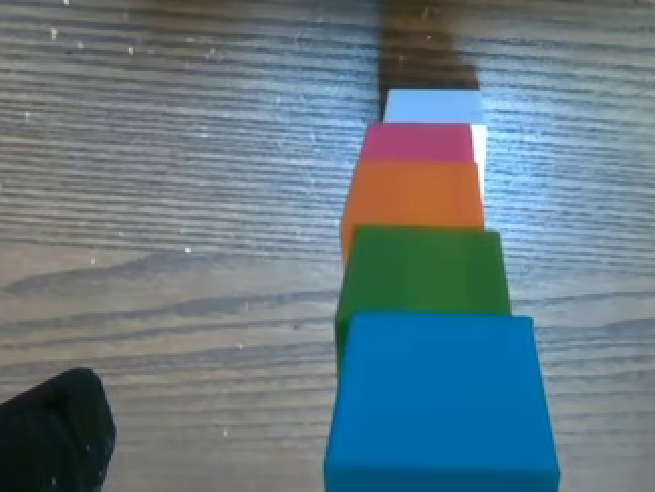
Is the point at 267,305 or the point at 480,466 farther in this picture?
the point at 267,305

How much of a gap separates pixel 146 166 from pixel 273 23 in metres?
0.060

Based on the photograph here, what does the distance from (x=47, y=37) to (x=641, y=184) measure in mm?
174

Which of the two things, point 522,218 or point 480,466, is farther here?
point 522,218

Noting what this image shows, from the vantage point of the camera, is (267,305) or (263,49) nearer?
(263,49)

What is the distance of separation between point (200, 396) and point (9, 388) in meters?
0.071

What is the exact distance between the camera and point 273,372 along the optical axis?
0.245 meters

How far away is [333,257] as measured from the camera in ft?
0.704

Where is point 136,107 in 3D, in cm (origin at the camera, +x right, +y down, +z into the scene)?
(-5.4, -4.0, 19.6)

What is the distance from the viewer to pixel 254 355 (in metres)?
0.242

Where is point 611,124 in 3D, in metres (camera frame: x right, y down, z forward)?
(0.081, -0.035, 0.177)

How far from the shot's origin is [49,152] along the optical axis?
0.208 m

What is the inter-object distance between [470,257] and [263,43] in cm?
10.1

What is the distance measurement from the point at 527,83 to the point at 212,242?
0.109 meters

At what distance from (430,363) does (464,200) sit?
4.0cm

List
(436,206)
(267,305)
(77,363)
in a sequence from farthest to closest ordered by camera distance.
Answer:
1. (77,363)
2. (267,305)
3. (436,206)

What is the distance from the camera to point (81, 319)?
9.54 inches

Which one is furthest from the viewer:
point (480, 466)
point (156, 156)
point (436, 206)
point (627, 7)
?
point (156, 156)

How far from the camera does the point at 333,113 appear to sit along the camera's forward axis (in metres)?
0.188

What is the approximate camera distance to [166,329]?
0.240 metres

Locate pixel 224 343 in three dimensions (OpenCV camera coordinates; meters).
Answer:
(-0.035, 0.034, 0.241)

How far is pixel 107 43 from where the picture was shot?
0.187 meters

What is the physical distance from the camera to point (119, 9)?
0.181 meters
